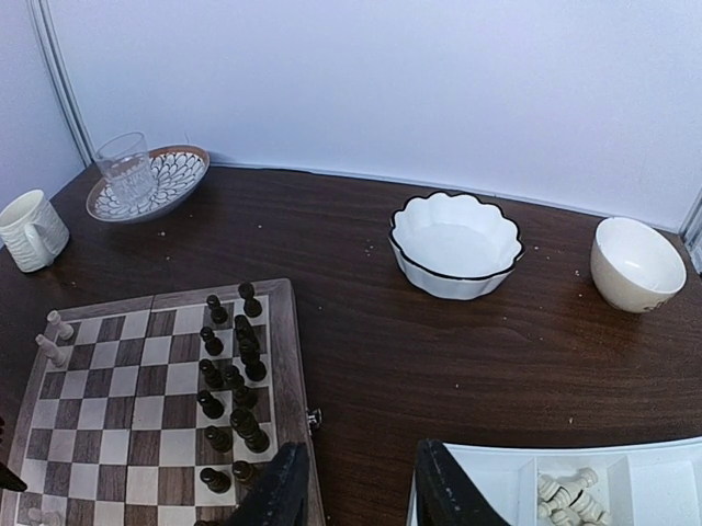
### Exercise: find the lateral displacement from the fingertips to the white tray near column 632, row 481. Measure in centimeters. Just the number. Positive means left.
-20.0

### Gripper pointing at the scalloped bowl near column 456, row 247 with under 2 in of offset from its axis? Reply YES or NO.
NO

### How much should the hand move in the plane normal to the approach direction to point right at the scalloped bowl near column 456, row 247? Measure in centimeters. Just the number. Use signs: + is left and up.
(-11.0, -6.2)

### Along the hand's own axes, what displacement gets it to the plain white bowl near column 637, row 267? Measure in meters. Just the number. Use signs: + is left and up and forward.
(-0.328, -0.062, 0.256)

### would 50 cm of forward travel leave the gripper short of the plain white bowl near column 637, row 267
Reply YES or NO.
NO

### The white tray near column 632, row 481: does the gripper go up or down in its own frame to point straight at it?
down

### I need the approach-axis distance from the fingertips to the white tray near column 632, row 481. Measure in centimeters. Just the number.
4.3

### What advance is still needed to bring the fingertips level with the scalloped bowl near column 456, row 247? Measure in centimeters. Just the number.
31.6

